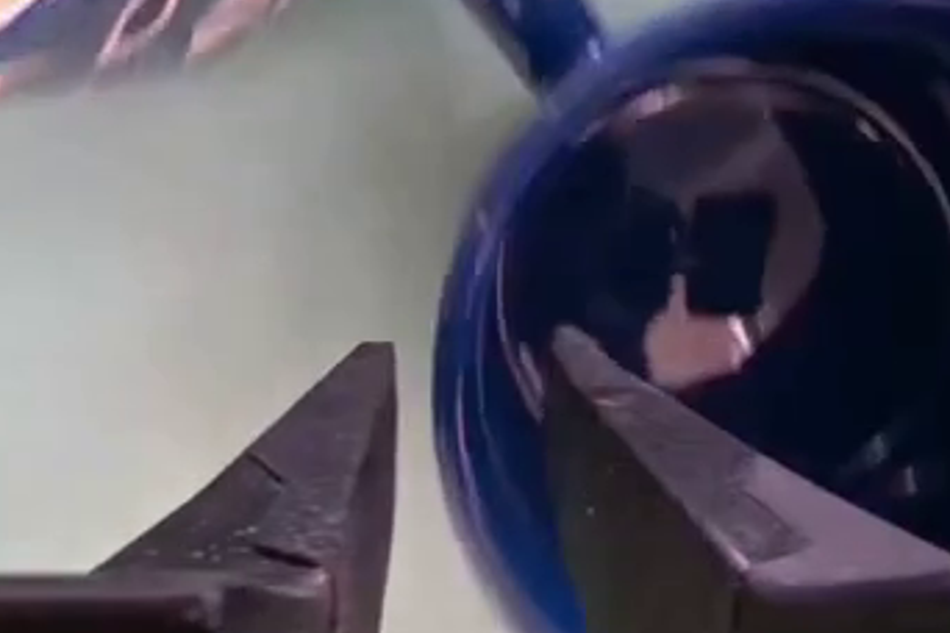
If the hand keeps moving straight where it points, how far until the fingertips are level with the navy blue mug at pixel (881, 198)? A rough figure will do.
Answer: roughly 5 centimetres
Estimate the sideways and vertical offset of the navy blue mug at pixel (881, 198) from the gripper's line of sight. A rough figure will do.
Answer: right: 7 centimetres; up: 1 centimetre
